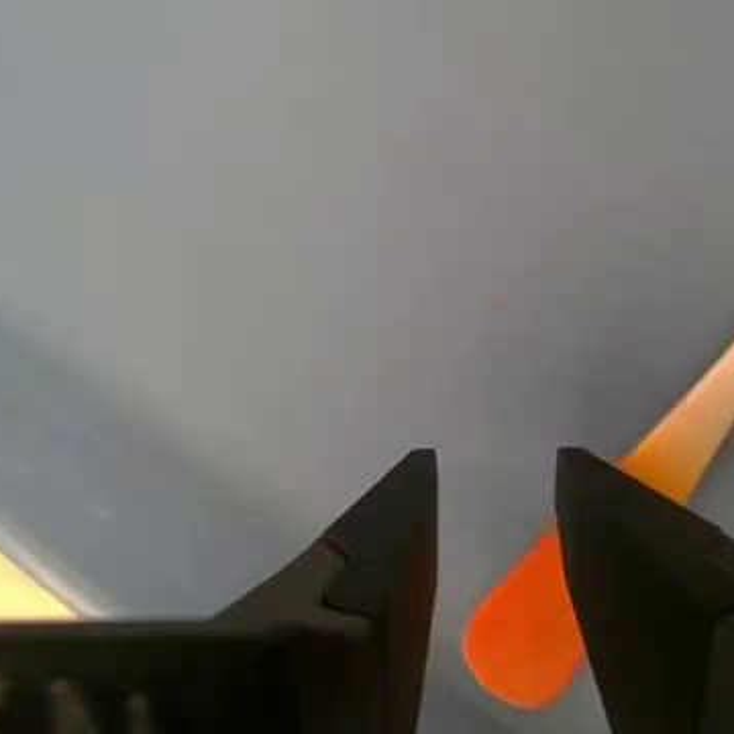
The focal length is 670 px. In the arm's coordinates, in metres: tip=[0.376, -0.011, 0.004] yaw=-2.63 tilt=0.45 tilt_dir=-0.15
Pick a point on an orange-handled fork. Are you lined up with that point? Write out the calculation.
Orange-handled fork: pixel (520, 643)
Spot straight below the gripper: (519, 466)
Gap right in the picture ≈ 0.003 m
Gap up in the picture ≈ -0.030 m
Picture right, in the arm's axes = (cos(yaw), sin(yaw)) = (cos(-2.63), sin(-2.63)) = (-0.872, -0.490)
Picture up, in the arm's axes = (-sin(yaw), cos(yaw)) = (0.490, -0.872)
Move = gap right × picture right + gap up × picture up = 0.003 × (-0.872, -0.490) + (-0.030) × (0.490, -0.872) = (-0.017, 0.025) m
Goal = tip + move = (0.376, -0.011) + (-0.017, 0.025) = (0.359, 0.014) m
Distance to move = √((-0.017)² + 0.025²) = 0.030 m
Lined up (within 0.02 m)? 0.030 ≥ 0.02, so no
